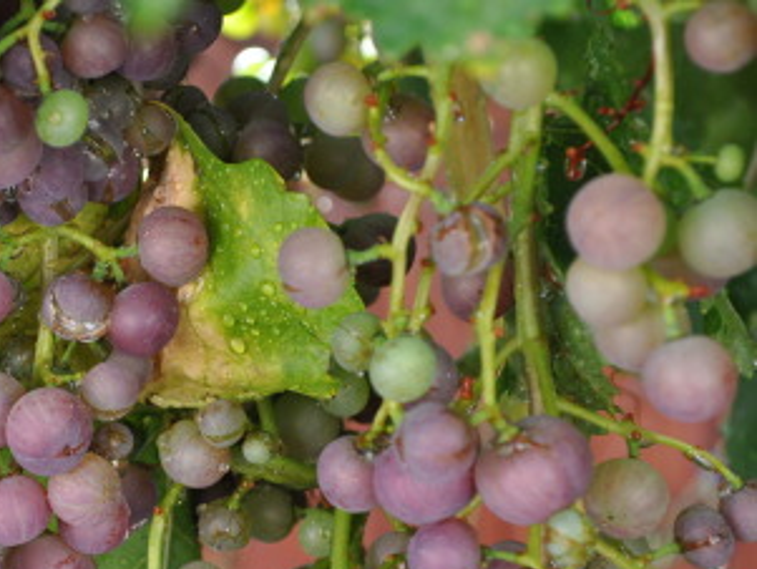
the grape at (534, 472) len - 0.6 in
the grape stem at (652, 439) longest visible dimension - 1.2 in
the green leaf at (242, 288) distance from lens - 14.2 in
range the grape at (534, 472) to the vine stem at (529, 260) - 1.6 in
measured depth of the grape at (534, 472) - 12.0 in
